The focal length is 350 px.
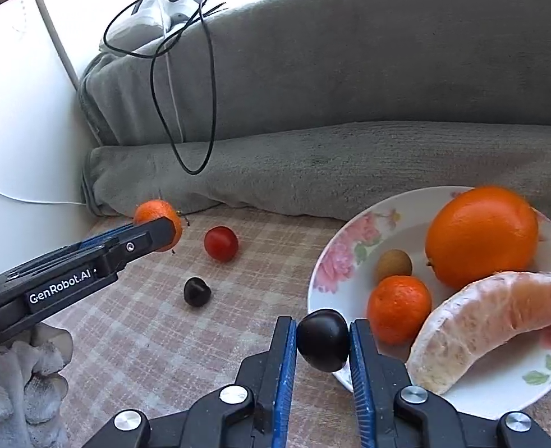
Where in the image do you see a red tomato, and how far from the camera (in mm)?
(221, 242), 311 mm

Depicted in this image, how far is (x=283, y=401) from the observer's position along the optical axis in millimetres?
77

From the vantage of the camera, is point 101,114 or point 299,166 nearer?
point 299,166

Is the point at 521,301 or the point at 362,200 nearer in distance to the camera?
the point at 521,301

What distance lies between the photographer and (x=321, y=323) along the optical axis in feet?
0.381

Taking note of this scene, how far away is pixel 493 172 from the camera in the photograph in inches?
8.51

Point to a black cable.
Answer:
(209, 111)

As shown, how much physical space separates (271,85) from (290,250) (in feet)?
0.498

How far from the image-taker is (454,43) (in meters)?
0.197

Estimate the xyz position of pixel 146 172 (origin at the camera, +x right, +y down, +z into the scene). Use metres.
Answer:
(-0.169, -0.067, 0.427)

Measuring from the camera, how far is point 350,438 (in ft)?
0.544

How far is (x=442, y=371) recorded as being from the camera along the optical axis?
143 millimetres

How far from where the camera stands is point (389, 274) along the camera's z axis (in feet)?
0.711

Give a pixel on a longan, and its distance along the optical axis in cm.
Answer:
(393, 264), 21.7 cm

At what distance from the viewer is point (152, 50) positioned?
33.3 centimetres

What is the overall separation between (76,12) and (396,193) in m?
0.552

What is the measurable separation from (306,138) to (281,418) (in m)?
0.256

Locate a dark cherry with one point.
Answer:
(323, 340)

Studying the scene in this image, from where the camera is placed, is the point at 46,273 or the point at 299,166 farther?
the point at 299,166

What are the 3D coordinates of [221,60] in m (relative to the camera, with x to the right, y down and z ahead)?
(-0.056, -0.157, 0.306)

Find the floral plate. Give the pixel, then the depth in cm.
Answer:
(333, 257), 23.5 cm

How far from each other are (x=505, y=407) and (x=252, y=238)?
0.260 metres

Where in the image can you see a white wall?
(8, 123)
